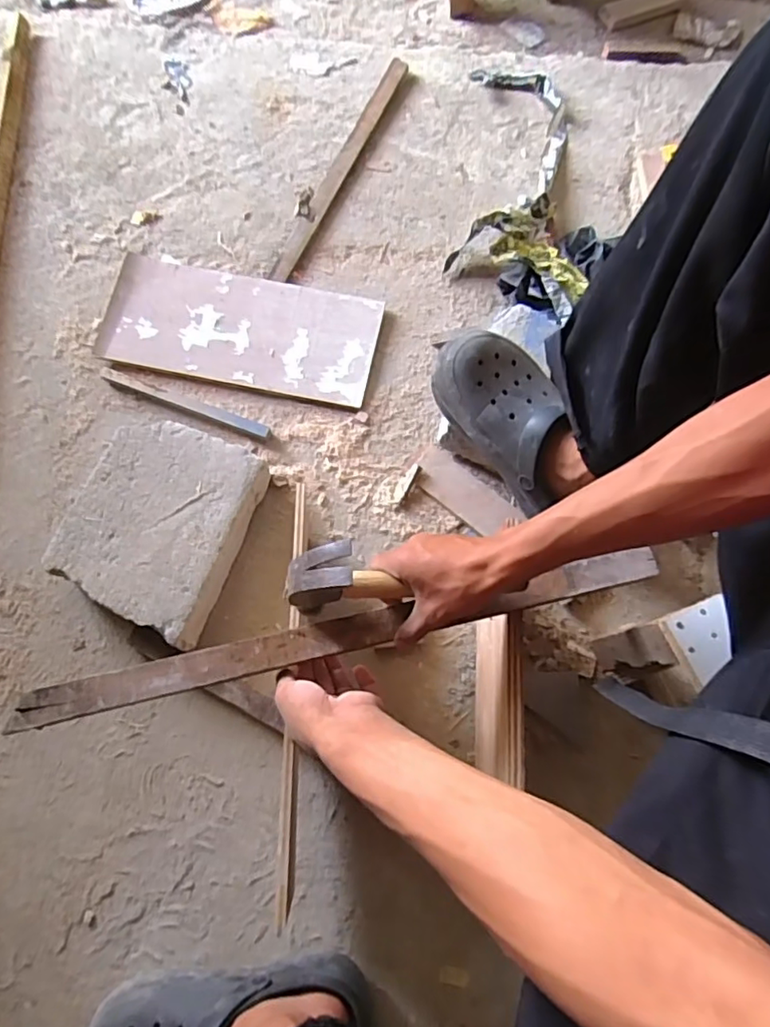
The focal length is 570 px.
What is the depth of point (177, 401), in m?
0.804
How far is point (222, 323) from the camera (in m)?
0.830
